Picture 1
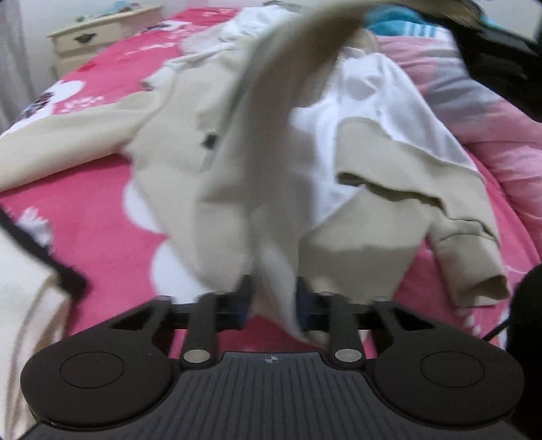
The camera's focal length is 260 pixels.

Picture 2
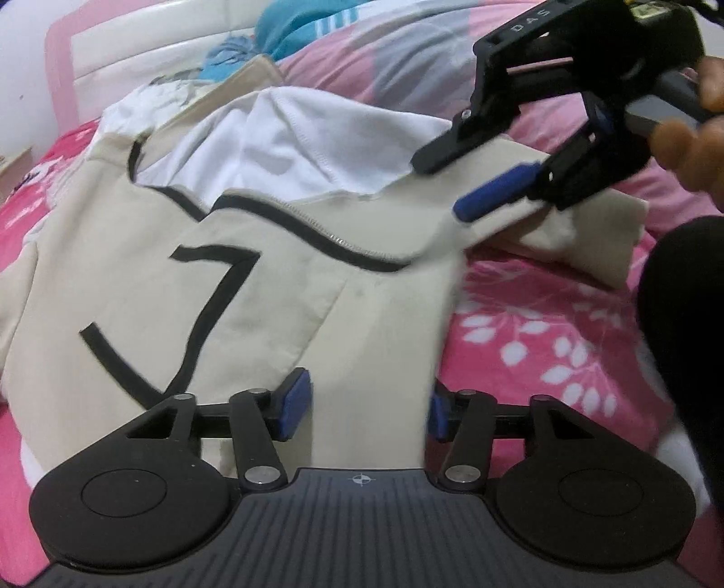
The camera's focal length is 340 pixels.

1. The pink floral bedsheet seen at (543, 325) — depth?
20.7 cm
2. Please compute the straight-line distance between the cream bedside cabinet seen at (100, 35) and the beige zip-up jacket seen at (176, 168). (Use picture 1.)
115.7 cm
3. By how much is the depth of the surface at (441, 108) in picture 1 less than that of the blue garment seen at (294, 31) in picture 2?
6.2 cm
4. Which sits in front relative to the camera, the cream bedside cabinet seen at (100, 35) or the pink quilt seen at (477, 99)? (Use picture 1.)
the pink quilt
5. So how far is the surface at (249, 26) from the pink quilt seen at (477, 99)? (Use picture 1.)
47.5 cm
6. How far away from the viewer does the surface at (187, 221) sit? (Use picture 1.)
20.3 cm
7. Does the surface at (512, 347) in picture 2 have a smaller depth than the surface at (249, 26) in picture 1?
yes
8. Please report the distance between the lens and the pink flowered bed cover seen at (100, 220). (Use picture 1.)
20.0 cm
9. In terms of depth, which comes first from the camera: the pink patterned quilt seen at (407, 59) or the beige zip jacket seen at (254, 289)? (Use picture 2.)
the beige zip jacket
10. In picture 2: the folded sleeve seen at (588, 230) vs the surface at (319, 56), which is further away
the surface at (319, 56)
